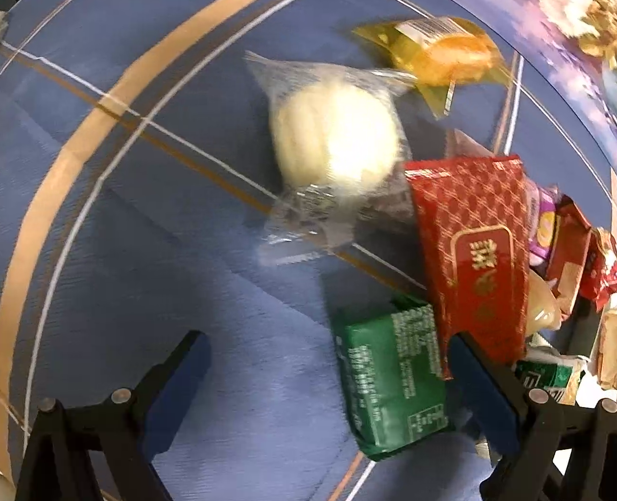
Is the gap between the camera and the long red packet located at (472,252) smaller than 200 mm? (Y/N)
=> Y
How far is the spot at pixel (404,77) located from the long red packet located at (472,252) in mm? Roughly is fine.
=> 96
Quick one: depth of the spot at pixel (404,77) in mm? Roughly is fine.
=> 129
Give the depth of the spot at pixel (392,246) relative to the camera. (Unit: mm) Roughly is fine.
=> 148
What depth does the camera see the spot at pixel (212,181) at in mm? Roughly is fine.
=> 138
